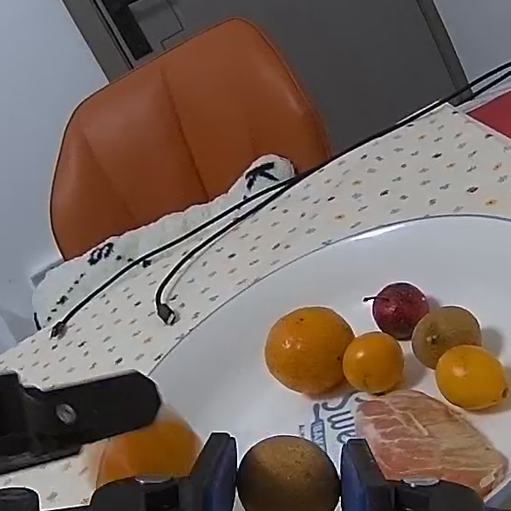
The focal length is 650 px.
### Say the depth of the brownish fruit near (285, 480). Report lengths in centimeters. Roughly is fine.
12 centimeters

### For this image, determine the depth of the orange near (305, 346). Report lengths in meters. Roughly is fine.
0.28 meters

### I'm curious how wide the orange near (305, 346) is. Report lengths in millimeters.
34 millimeters

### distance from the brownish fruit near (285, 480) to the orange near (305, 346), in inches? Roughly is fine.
6 inches

